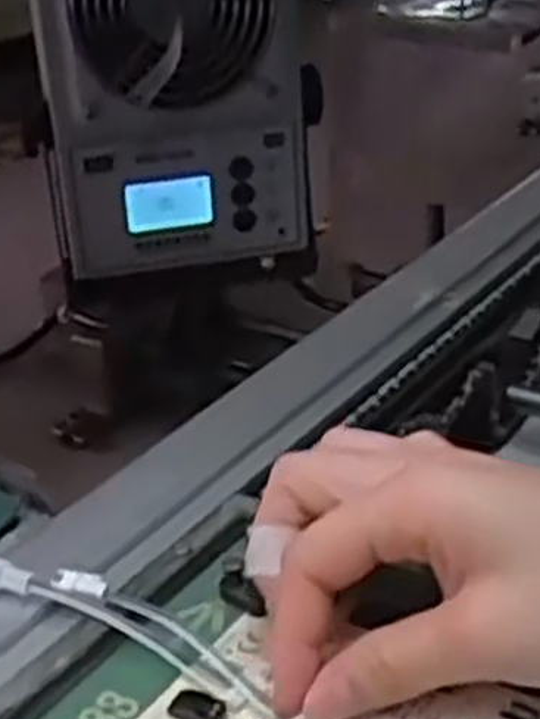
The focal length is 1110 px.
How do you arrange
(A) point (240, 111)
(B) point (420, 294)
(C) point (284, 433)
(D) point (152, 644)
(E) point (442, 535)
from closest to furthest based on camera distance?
(E) point (442, 535) → (D) point (152, 644) → (C) point (284, 433) → (B) point (420, 294) → (A) point (240, 111)

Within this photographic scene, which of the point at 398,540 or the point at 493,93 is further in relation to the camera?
the point at 493,93

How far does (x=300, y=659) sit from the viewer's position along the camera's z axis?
0.310 m

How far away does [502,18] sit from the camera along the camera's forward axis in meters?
1.658

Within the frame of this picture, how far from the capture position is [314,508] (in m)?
0.326

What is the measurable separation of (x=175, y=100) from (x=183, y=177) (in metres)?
0.053

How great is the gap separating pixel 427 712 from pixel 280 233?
40.1cm

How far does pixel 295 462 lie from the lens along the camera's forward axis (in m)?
0.329

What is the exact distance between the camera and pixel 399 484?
0.302 meters

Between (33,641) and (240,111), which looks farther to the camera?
(240,111)

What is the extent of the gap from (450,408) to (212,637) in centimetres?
24.6

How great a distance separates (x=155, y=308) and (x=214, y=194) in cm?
9.0

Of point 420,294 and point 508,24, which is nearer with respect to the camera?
point 420,294

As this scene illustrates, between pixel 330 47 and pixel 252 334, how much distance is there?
1.003 metres

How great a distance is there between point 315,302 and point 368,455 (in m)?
0.448

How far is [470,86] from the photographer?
1100 mm

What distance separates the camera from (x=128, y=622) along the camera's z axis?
341mm

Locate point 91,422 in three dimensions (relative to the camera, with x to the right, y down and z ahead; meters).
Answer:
(-0.106, 0.038, 0.653)

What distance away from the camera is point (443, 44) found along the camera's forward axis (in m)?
1.562

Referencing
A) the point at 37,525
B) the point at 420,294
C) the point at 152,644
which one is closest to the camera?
the point at 152,644

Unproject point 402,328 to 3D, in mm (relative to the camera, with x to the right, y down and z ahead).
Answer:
(62, -14, 528)

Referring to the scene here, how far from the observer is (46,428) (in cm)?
65.1

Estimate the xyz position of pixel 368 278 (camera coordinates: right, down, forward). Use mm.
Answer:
(171, -139, 1941)
